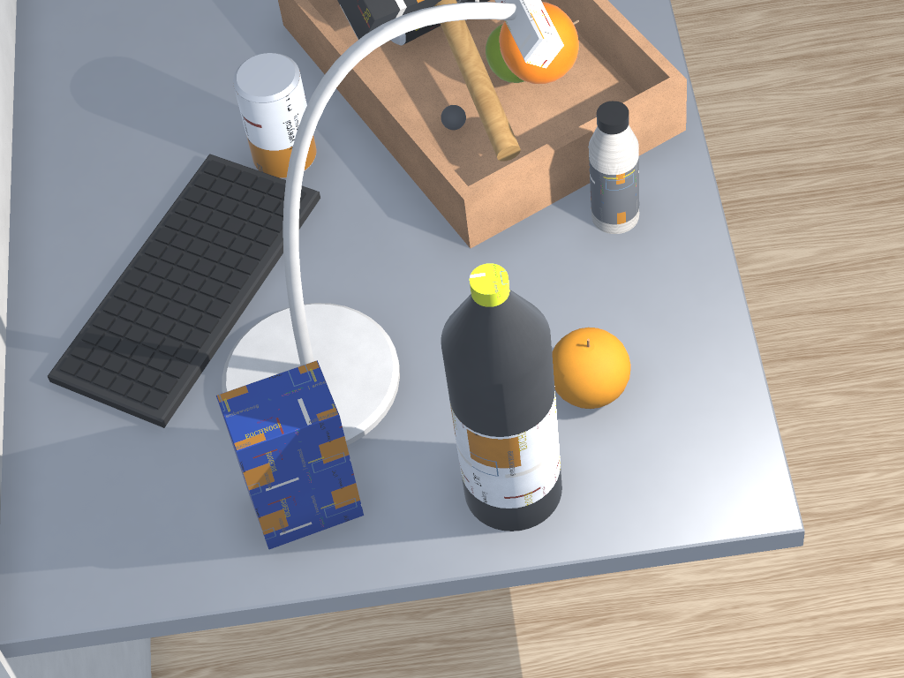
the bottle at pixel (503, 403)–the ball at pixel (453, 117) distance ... 0.5 metres.
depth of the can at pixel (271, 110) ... 1.9 metres.
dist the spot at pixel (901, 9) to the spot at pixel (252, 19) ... 1.2 metres.
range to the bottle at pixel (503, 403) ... 1.5 metres.
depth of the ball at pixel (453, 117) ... 2.0 metres.
